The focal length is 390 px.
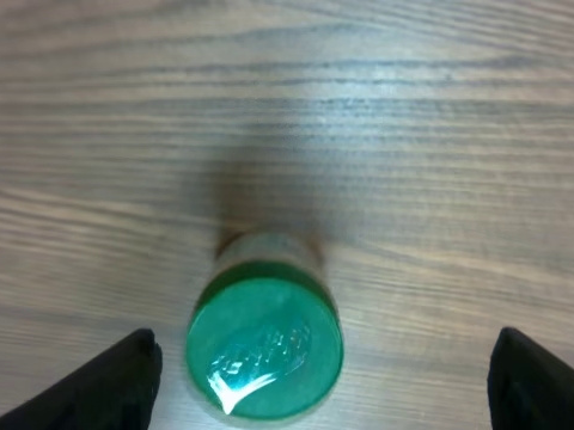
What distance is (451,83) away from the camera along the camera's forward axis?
21.7cm

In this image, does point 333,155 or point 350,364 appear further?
point 350,364

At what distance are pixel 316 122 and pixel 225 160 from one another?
5.7 cm

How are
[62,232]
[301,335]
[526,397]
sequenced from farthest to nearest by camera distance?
1. [62,232]
2. [301,335]
3. [526,397]

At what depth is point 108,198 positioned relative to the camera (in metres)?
0.230

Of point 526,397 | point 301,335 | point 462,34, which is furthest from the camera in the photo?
point 462,34

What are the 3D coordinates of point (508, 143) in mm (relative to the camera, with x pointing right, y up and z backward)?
(132, 42, -224)

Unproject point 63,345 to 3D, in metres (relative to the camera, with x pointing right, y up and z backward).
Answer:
(-0.140, -0.083, -0.248)

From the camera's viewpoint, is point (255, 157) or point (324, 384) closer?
point (324, 384)

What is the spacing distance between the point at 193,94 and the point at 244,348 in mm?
140

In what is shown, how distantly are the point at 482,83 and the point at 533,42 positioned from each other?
36 millimetres

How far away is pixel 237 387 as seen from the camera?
16.1 cm

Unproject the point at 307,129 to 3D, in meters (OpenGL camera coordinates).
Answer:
(0.012, 0.049, -0.222)

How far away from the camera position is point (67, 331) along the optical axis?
0.247 m

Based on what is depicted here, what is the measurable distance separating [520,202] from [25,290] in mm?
307

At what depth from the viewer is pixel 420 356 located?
0.251 meters

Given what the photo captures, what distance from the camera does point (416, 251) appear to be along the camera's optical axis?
0.237 metres

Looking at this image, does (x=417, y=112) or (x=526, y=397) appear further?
(x=417, y=112)

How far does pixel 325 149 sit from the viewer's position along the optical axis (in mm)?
225

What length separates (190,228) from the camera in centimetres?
23.4

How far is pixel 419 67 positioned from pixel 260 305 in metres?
0.159

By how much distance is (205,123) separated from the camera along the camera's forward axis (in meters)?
0.222

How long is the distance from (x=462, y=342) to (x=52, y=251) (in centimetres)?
26.3
